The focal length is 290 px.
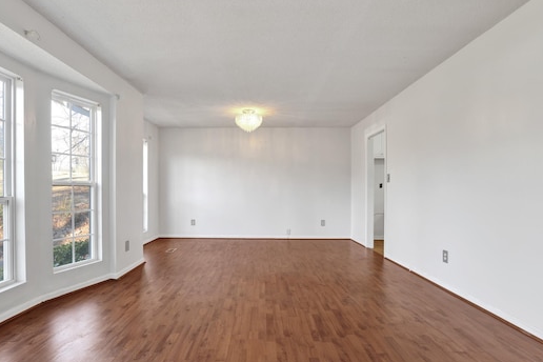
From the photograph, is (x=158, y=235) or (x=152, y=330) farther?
(x=158, y=235)

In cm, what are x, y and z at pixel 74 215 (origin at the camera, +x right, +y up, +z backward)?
(-233, -41, -328)

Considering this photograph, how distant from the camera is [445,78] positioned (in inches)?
139

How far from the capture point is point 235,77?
3.89 metres

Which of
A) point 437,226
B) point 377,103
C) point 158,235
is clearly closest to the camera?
point 437,226

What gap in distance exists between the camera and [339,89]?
14.6 ft

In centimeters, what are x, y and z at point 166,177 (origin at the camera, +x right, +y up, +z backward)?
(-256, 7, -692)

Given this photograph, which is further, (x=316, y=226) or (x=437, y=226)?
(x=316, y=226)

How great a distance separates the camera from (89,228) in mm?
3478

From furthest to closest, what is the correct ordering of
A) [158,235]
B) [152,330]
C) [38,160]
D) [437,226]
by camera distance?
[158,235]
[437,226]
[38,160]
[152,330]

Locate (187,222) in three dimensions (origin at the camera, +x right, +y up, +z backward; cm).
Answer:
(-205, -102, -687)

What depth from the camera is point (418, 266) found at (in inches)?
155

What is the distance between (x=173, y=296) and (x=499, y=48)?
396 centimetres

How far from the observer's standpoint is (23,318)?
2440mm

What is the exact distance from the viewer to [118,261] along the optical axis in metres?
3.70

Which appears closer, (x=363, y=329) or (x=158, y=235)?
(x=363, y=329)

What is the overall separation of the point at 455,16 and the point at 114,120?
383 centimetres

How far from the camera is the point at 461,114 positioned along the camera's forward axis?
3.24 meters

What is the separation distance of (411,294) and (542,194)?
157 centimetres

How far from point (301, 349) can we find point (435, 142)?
9.69 ft

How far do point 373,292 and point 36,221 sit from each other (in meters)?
3.67

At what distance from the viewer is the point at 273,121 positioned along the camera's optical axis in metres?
6.39

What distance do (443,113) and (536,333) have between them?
2338mm
